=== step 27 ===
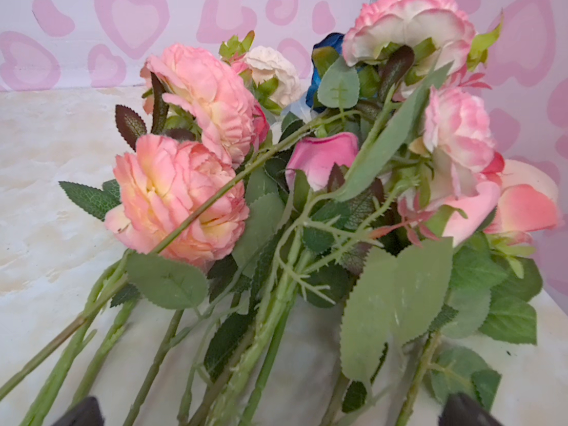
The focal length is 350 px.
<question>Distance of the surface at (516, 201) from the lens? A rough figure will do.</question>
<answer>24 cm</answer>
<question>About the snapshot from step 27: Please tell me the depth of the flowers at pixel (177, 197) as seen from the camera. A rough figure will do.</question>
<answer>16 cm</answer>
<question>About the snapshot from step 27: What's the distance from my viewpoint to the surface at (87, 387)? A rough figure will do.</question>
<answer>17 cm</answer>
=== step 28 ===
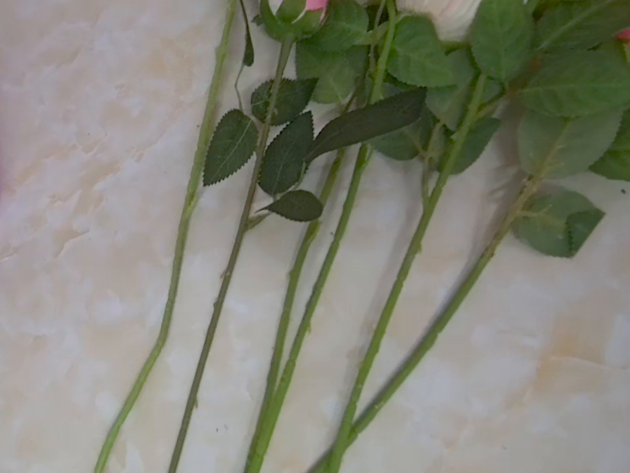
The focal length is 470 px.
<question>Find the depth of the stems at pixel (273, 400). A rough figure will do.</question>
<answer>26 cm</answer>
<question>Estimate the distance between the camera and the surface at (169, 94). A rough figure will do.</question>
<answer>32 cm</answer>
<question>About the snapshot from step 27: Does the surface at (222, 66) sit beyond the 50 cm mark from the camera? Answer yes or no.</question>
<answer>no</answer>
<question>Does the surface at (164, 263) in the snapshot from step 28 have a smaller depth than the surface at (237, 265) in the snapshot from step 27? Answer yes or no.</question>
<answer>no</answer>
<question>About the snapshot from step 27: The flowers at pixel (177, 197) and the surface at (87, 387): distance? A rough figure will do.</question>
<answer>10 cm</answer>
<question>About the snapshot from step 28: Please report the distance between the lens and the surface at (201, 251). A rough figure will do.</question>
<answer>29 cm</answer>
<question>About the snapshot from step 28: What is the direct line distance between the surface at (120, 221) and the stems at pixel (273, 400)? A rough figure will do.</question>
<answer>14 cm</answer>
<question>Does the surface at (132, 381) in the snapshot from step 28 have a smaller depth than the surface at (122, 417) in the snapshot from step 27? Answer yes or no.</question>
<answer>no</answer>
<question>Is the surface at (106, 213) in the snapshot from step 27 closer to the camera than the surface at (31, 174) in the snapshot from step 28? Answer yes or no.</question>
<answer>yes</answer>
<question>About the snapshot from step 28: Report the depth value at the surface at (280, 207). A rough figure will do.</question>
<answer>26 cm</answer>
